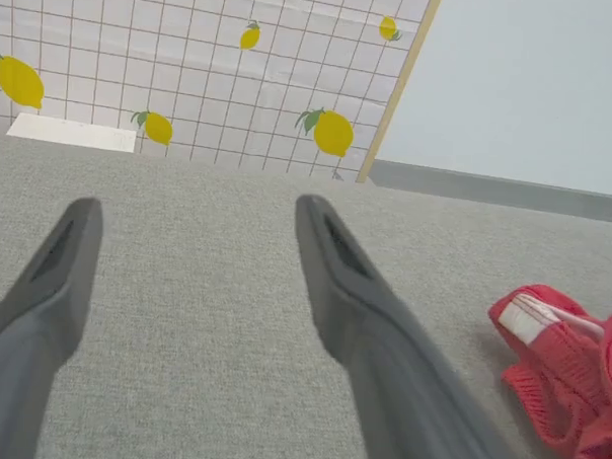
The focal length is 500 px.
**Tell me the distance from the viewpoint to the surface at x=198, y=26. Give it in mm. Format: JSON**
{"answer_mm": 822}

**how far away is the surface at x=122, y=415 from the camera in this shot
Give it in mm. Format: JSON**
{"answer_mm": 216}

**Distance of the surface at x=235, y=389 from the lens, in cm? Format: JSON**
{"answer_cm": 24.8}

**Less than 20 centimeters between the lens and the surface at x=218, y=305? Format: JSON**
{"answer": false}

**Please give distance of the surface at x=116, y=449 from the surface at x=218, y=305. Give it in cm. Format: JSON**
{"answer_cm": 10.2}

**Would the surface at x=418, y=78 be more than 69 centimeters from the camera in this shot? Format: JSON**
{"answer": true}

